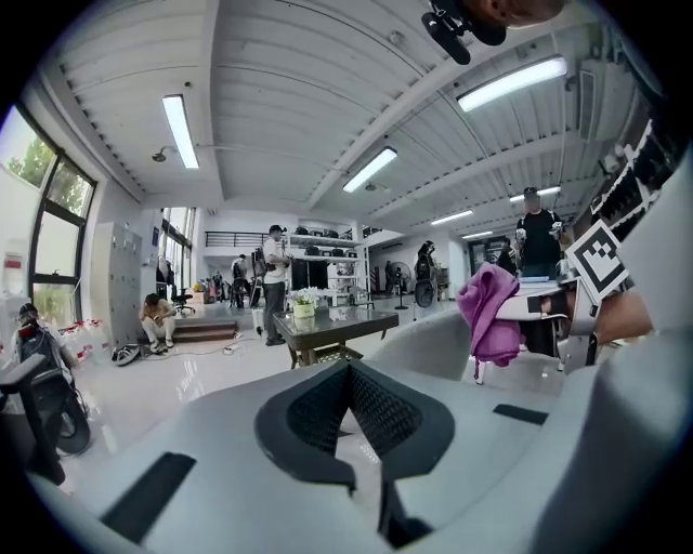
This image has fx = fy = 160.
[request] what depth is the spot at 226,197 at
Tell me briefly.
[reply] Looks like 2.86 meters.
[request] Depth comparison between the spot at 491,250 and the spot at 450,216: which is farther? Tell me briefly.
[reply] The spot at 491,250, by depth.
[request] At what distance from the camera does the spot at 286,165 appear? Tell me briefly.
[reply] 2.42 meters from the camera.
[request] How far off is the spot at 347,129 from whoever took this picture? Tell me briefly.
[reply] 1.78 meters or so.
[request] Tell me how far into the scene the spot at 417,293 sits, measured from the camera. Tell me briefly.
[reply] Depth: 2.71 meters.
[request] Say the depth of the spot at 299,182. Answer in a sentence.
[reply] That's 2.99 meters.
